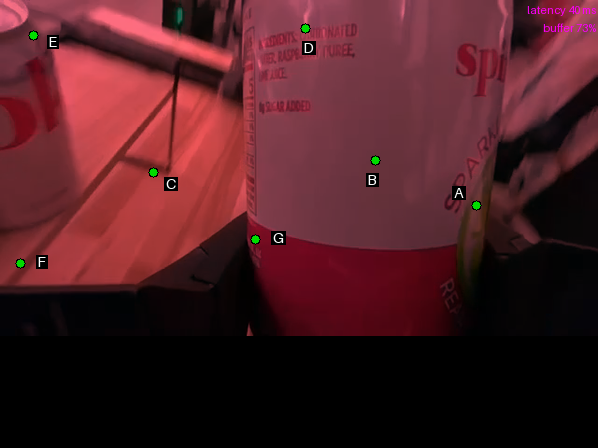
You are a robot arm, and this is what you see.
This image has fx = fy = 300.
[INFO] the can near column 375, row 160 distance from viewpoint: 6.0 cm
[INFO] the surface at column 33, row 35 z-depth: 14.0 cm
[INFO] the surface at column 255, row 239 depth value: 7.8 cm
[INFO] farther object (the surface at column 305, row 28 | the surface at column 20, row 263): the surface at column 20, row 263
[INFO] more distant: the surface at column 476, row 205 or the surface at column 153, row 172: the surface at column 153, row 172
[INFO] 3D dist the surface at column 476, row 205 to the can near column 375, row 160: 2.7 cm
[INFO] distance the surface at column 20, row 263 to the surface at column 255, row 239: 18.6 cm
